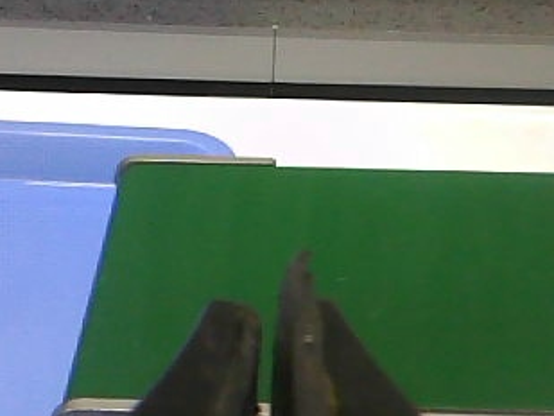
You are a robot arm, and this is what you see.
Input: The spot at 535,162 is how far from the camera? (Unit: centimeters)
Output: Approx. 56.5 cm.
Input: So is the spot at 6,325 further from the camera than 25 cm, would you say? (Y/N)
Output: Y.
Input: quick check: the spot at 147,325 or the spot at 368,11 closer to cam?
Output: The spot at 147,325.
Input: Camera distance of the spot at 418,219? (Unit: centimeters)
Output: Approx. 41.4 cm.
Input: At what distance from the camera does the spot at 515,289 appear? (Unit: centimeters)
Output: Approx. 37.8 cm.
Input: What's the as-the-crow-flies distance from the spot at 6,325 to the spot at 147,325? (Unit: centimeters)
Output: Approx. 11.8 cm.
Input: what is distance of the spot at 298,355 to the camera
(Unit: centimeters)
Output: Approx. 10.0 cm.
